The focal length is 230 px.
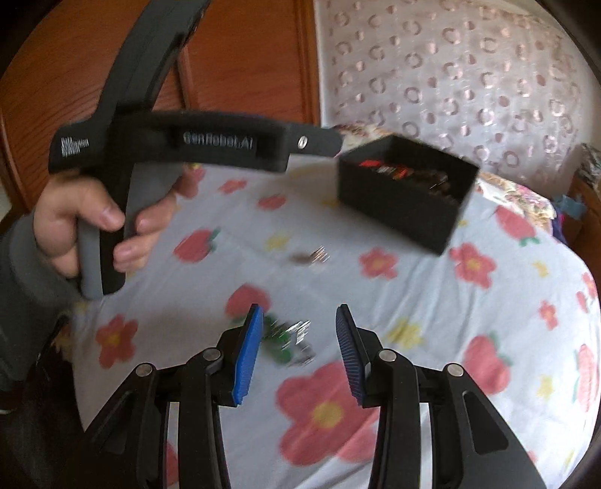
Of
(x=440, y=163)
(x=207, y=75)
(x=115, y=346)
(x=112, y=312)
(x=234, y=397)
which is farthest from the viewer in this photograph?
(x=207, y=75)

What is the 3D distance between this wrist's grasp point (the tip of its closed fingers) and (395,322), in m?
0.068

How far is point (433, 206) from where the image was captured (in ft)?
0.529

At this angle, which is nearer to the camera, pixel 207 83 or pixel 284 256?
pixel 284 256

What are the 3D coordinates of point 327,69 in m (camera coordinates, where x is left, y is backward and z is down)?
(-0.264, -1.678, -1.745)

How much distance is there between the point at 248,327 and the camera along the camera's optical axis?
95mm

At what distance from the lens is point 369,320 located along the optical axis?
0.149 m

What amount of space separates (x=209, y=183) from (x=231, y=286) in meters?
0.206

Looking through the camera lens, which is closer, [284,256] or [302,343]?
[302,343]

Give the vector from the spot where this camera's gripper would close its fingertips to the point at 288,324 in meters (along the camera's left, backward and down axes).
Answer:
(0.009, -0.023, 0.012)

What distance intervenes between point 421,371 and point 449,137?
2.078 meters

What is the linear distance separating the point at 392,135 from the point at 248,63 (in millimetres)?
886

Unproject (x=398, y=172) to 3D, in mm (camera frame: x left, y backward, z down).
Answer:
(-108, -225, -89)

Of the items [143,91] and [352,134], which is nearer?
[143,91]

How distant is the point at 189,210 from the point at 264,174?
0.118 m

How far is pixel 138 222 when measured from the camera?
105 mm

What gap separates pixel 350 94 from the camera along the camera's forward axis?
1.742 m

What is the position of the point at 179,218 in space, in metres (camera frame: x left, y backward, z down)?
(0.149, -0.258, -0.043)

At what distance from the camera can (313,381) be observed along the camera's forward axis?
12.3 centimetres

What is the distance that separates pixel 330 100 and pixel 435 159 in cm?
216.9

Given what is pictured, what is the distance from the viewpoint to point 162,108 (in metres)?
0.601

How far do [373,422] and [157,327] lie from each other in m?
0.169

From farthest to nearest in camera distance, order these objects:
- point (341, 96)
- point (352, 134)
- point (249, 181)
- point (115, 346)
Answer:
point (341, 96), point (352, 134), point (249, 181), point (115, 346)

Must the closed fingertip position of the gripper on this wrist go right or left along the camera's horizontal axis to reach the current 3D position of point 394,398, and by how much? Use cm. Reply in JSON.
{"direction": "right", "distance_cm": 2.7}

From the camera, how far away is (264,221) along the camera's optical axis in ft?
0.776

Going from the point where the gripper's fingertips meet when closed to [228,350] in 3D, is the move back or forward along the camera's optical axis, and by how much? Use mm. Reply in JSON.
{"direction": "back", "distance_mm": 50}

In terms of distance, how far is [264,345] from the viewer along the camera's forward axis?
14.2cm
